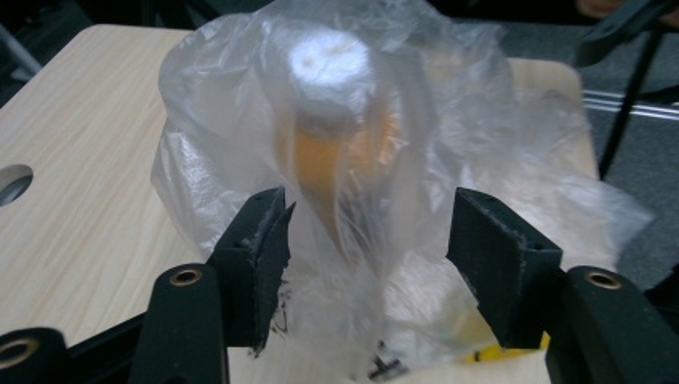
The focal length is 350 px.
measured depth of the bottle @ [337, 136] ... 12.5 centimeters
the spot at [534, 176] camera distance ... 25.3 centimeters
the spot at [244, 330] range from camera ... 7.4 centimeters
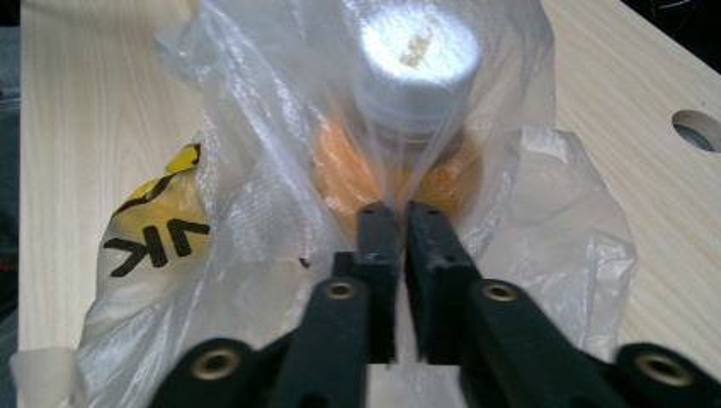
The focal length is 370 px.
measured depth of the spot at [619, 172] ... 29.0 centimeters
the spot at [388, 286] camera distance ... 7.5 centimeters
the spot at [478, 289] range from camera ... 7.0 centimeters
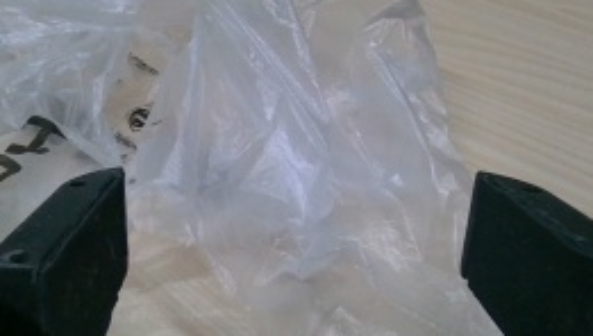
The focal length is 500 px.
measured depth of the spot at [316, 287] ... 17.7 centimeters
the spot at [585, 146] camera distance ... 24.7 centimeters
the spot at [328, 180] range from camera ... 18.3 centimeters
